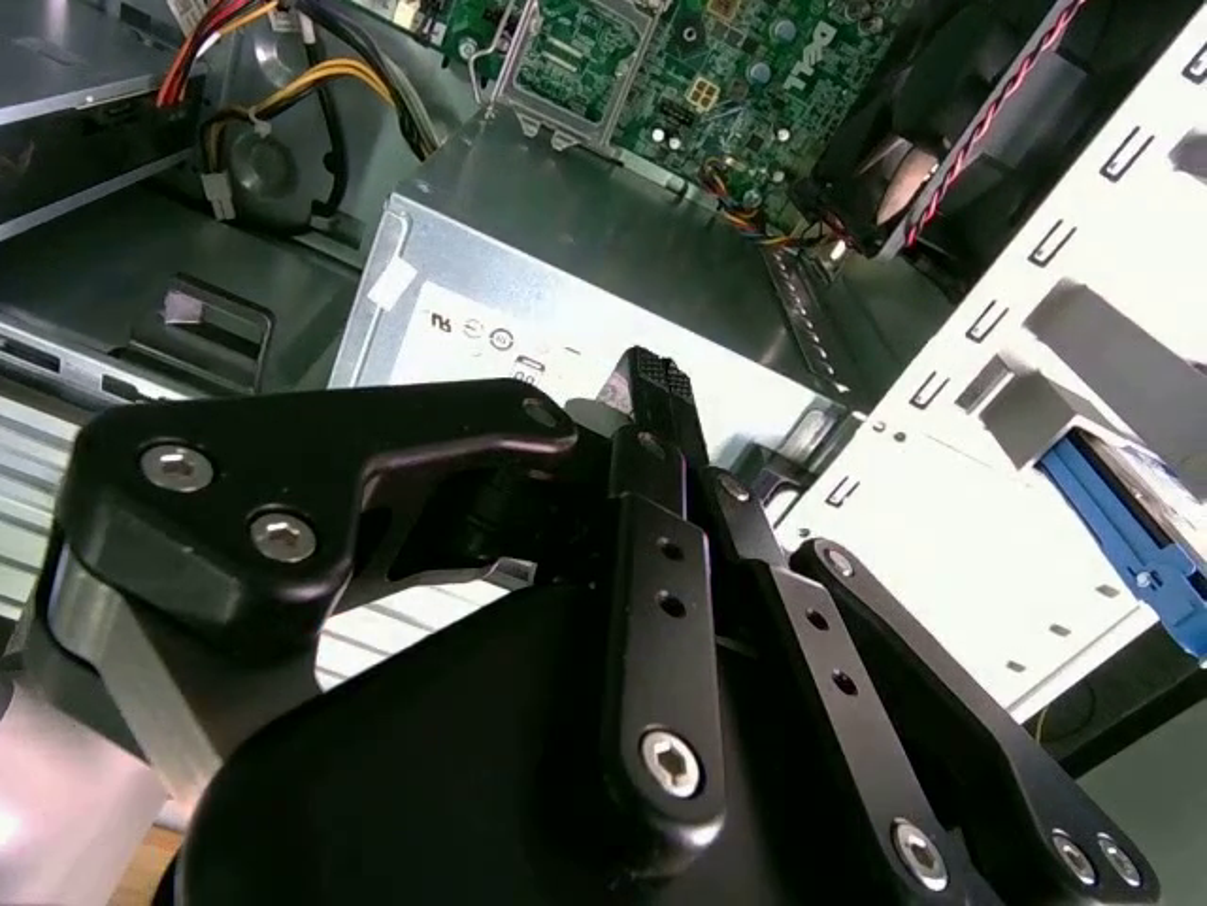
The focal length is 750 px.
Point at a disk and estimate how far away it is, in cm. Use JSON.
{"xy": [1128, 536], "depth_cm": 30.1}
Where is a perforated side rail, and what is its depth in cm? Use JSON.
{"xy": [962, 472], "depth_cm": 41.8}
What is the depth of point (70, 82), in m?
0.238
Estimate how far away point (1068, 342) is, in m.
0.343
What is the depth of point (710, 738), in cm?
6.8
